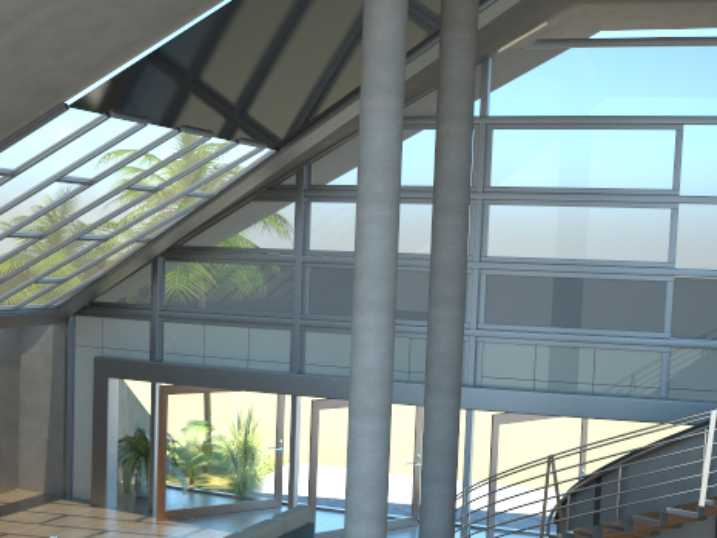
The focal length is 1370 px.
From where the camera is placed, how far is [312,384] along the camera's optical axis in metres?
18.6

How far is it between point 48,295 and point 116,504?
346 cm

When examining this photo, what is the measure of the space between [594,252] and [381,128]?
6.48m

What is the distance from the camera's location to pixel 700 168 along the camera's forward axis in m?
17.2

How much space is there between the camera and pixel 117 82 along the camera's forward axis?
42.0 ft

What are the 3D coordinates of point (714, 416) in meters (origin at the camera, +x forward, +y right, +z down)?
(11.23, 2.91, 1.21)

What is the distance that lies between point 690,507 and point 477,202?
706cm

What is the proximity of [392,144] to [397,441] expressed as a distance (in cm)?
853

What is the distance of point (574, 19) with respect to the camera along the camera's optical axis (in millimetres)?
18183

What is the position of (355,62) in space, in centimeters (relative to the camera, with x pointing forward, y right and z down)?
(1551, -4, -229)

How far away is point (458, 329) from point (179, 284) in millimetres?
6908

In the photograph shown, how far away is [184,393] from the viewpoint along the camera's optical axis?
19709 mm

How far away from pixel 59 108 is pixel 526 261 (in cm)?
718

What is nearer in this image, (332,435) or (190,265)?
(332,435)

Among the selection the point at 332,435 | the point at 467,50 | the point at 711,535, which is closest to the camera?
the point at 711,535

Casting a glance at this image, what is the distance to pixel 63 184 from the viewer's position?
1492cm

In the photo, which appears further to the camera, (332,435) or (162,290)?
(162,290)

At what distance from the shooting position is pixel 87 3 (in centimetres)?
1102

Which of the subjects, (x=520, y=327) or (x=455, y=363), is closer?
(x=455, y=363)

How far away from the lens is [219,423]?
2016 cm

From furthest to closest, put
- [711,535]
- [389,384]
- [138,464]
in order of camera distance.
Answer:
[138,464] > [711,535] > [389,384]

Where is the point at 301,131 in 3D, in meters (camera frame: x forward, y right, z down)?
(17.23, -0.72, -1.70)

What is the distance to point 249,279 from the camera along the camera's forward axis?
762 inches
